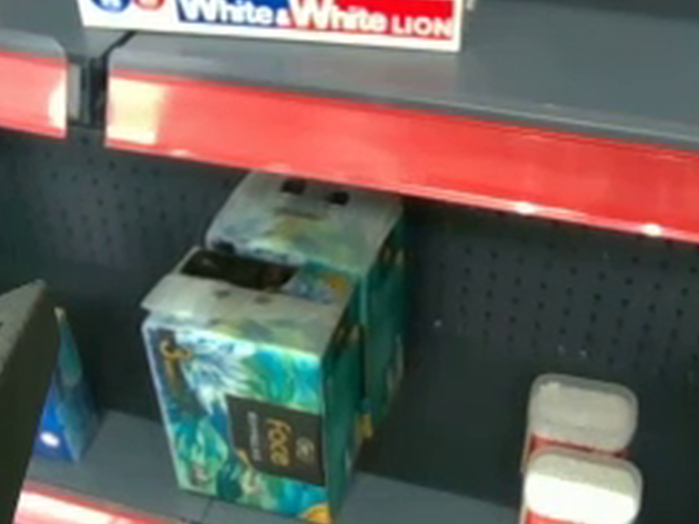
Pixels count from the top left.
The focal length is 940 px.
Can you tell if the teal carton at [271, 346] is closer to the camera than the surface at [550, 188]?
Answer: Nope.
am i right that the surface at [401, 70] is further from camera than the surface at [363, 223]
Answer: Nope.
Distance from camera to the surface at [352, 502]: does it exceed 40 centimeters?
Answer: Yep.
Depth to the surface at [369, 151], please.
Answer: 46.0 centimeters.
